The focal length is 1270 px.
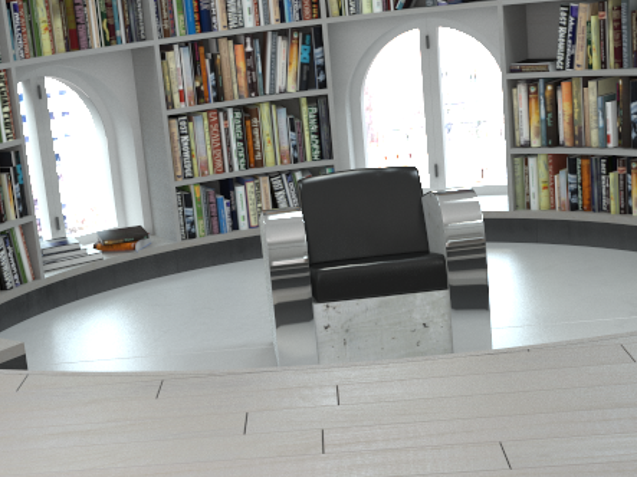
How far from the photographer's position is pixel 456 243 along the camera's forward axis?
16.1 ft

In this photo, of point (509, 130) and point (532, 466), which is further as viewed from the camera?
point (509, 130)

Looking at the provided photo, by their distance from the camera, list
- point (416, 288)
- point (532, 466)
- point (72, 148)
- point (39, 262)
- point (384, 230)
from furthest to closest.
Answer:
point (72, 148) > point (39, 262) > point (384, 230) > point (416, 288) > point (532, 466)

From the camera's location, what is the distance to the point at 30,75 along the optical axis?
22.5 ft

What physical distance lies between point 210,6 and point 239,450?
16.1 feet

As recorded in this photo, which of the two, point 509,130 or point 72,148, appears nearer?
point 509,130

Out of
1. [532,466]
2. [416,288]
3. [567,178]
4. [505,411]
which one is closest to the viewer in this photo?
[532,466]

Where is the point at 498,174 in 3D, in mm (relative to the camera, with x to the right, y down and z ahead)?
(4315, -1540, 31923)

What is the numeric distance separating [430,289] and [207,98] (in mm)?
2513

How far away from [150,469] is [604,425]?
835 millimetres

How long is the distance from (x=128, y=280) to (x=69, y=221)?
20294mm

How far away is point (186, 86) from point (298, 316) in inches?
95.3

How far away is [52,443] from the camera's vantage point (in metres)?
2.52

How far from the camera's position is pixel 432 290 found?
16.3 ft

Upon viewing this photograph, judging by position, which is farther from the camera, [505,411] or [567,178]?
[567,178]

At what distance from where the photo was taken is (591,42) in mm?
6585

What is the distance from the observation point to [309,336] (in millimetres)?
4915

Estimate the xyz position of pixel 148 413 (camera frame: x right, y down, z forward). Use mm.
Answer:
(-357, 369, 2660)

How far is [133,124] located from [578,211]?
245cm

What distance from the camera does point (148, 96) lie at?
275 inches

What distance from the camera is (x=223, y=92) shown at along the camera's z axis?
7.02 m

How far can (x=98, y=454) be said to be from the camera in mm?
2439

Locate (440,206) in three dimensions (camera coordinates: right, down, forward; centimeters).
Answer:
(46, -12, 495)
